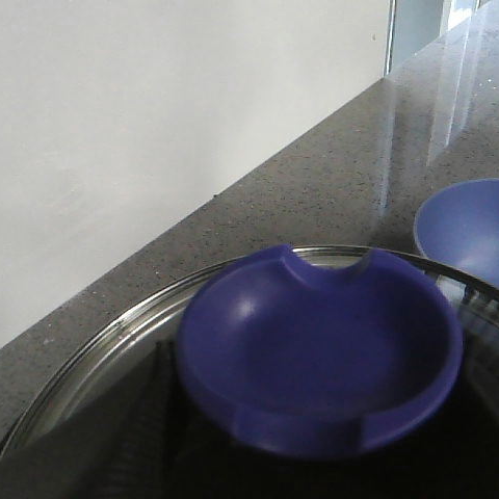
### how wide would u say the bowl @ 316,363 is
53 millimeters

